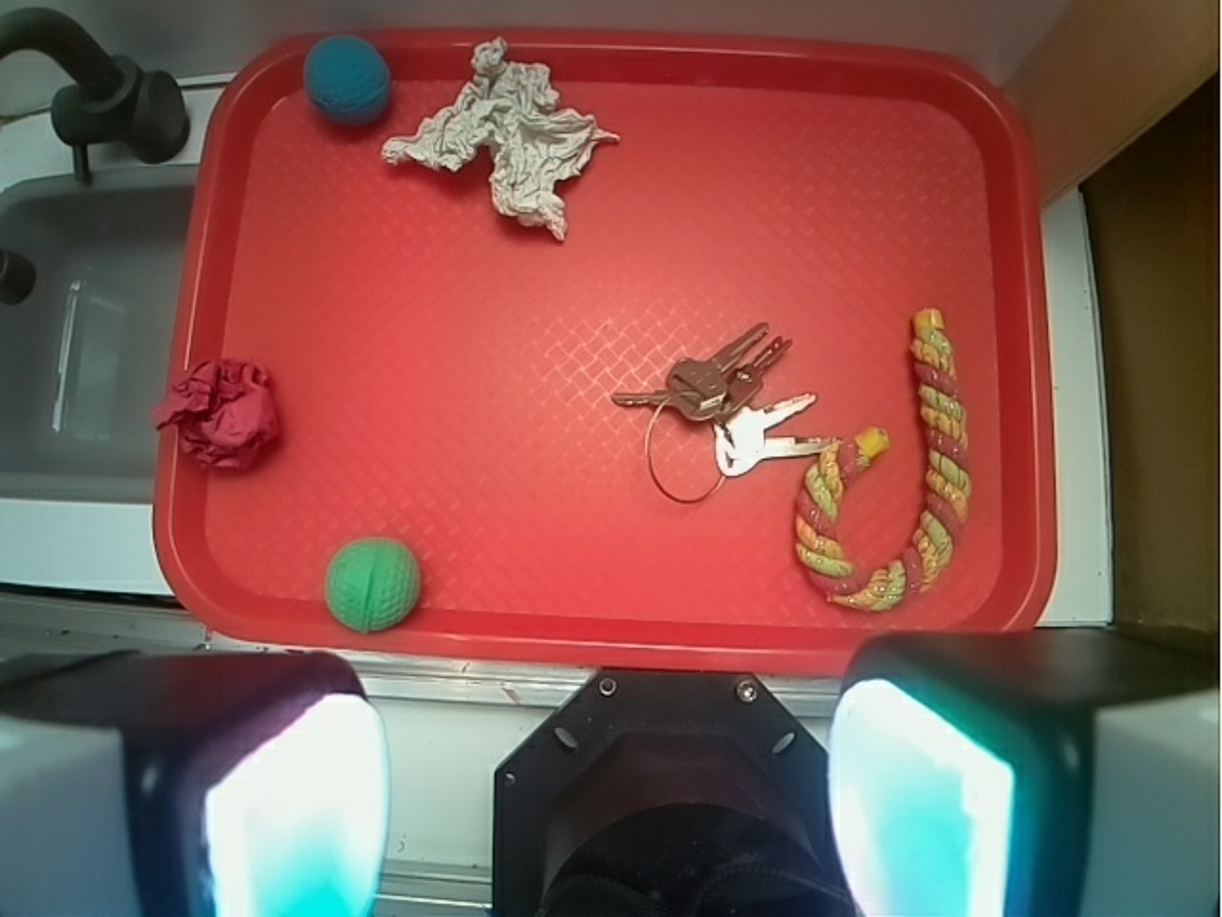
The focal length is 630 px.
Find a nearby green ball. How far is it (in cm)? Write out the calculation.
Location: (369, 583)
Edges: (327, 586), (421, 586)
Size in pixels = 421 − 327 = 94 px
True size ≈ 4.0 cm
Distance = focal length × true size ÷ size in pixels = 630 × 4.0 ÷ 94 = 26.8 cm
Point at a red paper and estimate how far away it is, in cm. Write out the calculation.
Location: (218, 415)
Edges: (185, 454), (261, 371)
Size in pixels = √((261 − 185)² + (454 − 371)²) = 113 px
True size ≈ 5.1 cm
Distance = focal length × true size ÷ size in pixels = 630 × 5.1 ÷ 113 = 28.4 cm
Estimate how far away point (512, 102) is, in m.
0.29
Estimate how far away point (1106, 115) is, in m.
0.24
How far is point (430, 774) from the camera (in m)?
0.28
